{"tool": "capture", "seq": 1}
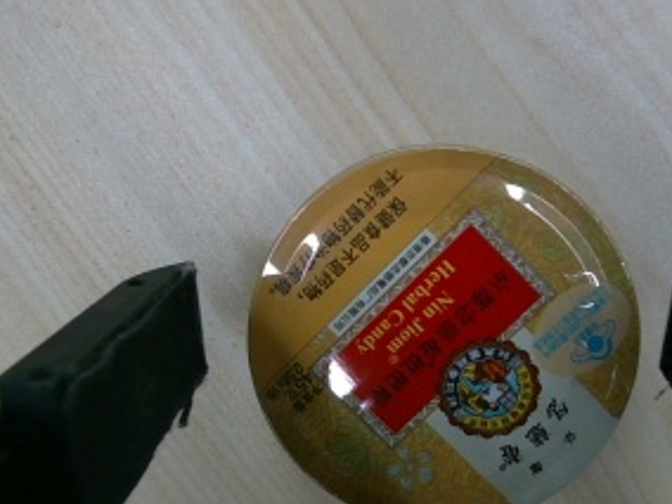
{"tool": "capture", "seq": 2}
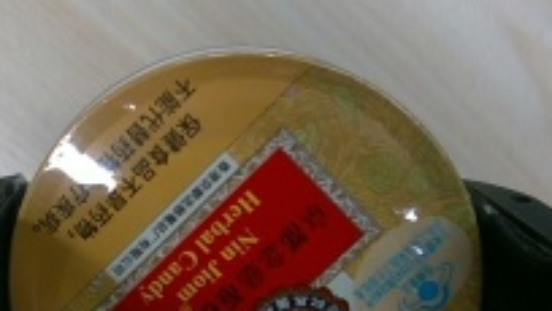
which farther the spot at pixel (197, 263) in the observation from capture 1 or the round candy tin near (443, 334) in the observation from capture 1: The spot at pixel (197, 263) in the observation from capture 1.
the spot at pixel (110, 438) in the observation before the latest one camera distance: 0.066 m.
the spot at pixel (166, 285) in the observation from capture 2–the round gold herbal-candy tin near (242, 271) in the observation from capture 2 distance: 0.010 m.
